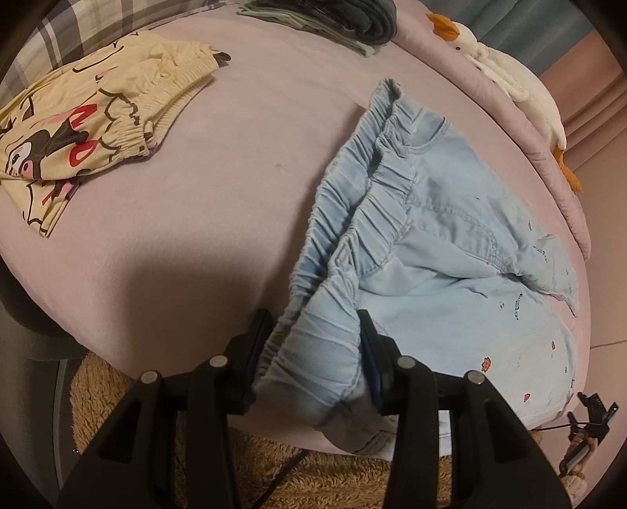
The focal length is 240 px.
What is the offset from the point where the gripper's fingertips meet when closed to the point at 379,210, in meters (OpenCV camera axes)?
(0.038, -0.061, 0.003)

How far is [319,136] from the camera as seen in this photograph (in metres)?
0.16

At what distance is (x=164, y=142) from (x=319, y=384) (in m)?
0.16

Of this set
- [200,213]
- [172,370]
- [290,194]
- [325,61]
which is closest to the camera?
[172,370]

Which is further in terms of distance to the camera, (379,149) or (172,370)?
(379,149)

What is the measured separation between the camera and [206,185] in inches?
4.88

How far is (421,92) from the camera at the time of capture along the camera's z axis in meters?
0.28

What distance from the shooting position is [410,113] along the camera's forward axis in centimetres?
17.5

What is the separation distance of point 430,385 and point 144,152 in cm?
17.6

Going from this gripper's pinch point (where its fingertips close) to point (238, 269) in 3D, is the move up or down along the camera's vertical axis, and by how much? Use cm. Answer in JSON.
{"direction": "up", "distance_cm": 2.8}

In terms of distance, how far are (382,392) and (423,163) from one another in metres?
0.18

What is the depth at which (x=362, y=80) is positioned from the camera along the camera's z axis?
0.22 meters

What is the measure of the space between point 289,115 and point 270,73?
0.07 metres

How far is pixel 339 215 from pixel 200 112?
0.13 m

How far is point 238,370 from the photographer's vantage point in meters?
0.07

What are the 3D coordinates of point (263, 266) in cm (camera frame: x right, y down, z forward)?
(-2.6, 0.5, 12.1)

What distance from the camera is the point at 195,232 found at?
4.50 inches

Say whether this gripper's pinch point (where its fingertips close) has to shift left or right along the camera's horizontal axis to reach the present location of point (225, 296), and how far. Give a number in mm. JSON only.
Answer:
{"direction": "left", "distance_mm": 42}

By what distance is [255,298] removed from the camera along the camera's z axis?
115 millimetres

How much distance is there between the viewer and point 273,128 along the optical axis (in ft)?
0.50

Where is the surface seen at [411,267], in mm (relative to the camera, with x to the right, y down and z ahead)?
(62, 8, 144)

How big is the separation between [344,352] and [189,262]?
84 mm

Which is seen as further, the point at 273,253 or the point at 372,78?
the point at 372,78

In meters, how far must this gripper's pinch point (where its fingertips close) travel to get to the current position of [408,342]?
0.06

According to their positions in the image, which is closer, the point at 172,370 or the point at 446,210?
the point at 172,370

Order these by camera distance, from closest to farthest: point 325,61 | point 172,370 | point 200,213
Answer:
point 172,370, point 200,213, point 325,61

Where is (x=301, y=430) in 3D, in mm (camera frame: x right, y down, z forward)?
(-7, 92, 103)
